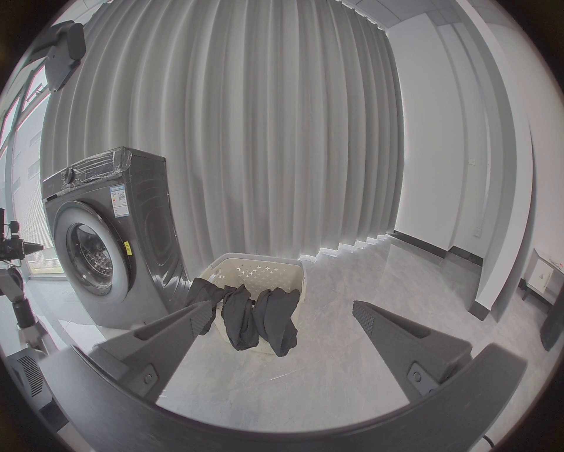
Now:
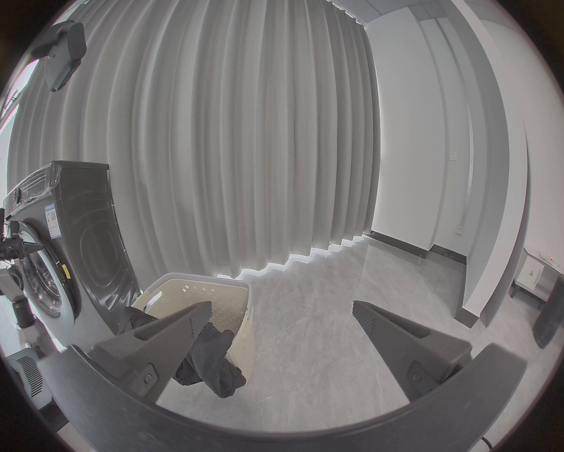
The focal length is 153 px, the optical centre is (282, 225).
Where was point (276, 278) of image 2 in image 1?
[309, 267]
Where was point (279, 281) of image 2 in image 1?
[311, 270]
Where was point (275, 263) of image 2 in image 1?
[308, 255]
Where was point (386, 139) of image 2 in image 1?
[410, 143]
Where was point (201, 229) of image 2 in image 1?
[247, 219]
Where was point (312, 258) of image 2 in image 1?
[340, 252]
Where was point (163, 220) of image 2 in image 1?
[214, 211]
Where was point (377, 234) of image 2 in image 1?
[400, 234]
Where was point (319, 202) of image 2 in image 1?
[348, 201]
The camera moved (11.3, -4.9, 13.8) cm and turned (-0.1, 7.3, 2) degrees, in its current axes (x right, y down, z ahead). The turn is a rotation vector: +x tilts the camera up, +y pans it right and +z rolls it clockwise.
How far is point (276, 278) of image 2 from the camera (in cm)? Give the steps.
Match in image 1: (309, 267)
Lens distortion: small
With the camera's turn undone = (309, 267) rotated by (0.1, -7.3, -2) degrees = (291, 265)
Disparity in x = 291 - 276 = 15 px
Pixels from centre = 291 - 282 = 9 px
Depth = (focal length × move right - pixels from centre × move ahead) / disparity = (153 × 11.3 - 9 × 13.8) / 15 = (1728.9 - 124.2) / 15 = 1604.7 / 15 = 107.0 cm
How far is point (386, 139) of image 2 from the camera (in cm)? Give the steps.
Match in image 1: (410, 143)
Lens distortion: too large to triangulate
Estimated depth ≈ 134.6 cm
